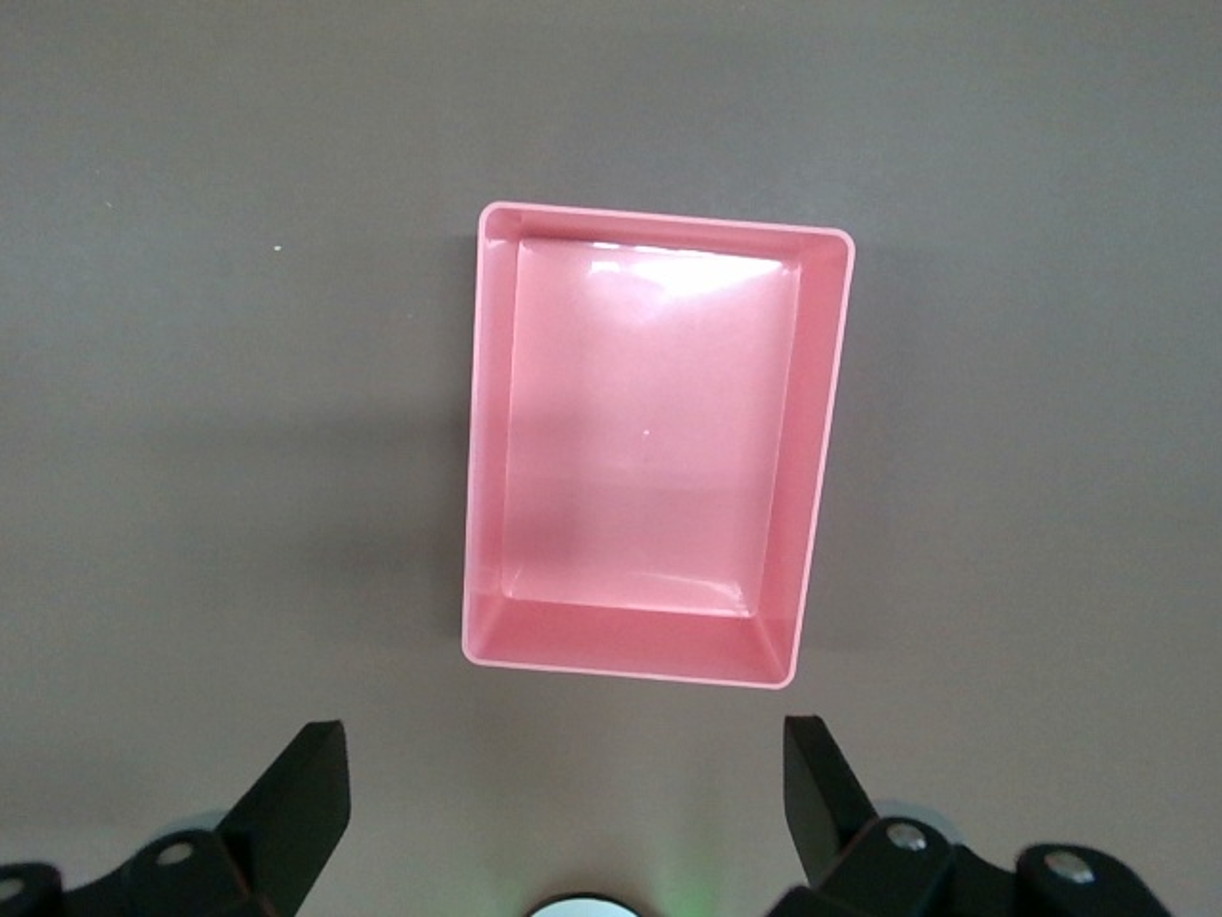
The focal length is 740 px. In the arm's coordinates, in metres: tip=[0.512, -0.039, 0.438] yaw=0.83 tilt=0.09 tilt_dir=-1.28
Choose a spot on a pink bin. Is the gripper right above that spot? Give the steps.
Pink bin: at (650, 440)
Going straight down, the gripper lands at: (622, 429)
Gap right in the image ≈ 0.022 m
Gap up in the image ≈ -0.009 m
Image right, in the arm's axes = (cos(yaw), sin(yaw)) = (cos(0.83), sin(0.83)) = (0.675, 0.738)
Image up, in the arm's axes = (-sin(yaw), cos(yaw)) = (-0.738, 0.675)
Move = gap right × image right + gap up × image up = 0.022 × (0.675, 0.738) + (-0.009) × (-0.738, 0.675) = (0.021, 0.010) m
Goal = tip + move = (0.512, -0.039) + (0.021, 0.010) = (0.533, -0.029) m
Length of the move = √(0.021² + 0.010²) = 0.023 m
Lined up (within 0.02 m)? 0.023 ≥ 0.02, so no
